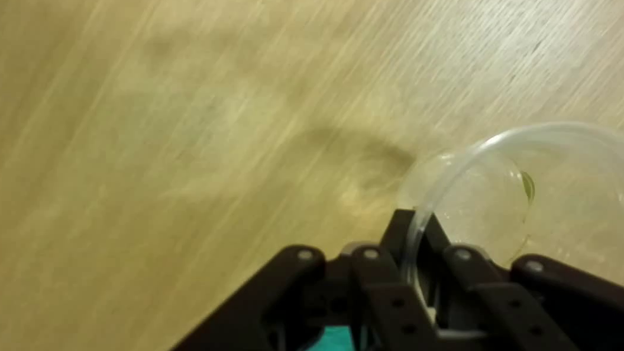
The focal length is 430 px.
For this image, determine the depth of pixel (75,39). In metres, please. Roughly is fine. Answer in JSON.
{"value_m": 0.25}
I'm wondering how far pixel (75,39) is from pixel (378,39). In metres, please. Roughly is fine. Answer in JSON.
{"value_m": 0.17}
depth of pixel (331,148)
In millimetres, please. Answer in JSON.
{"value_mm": 267}
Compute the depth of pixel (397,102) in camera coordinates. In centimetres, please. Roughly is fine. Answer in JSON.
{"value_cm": 26}
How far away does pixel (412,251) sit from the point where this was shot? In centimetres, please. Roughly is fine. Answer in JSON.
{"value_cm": 13}
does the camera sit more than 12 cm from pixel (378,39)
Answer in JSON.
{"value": true}
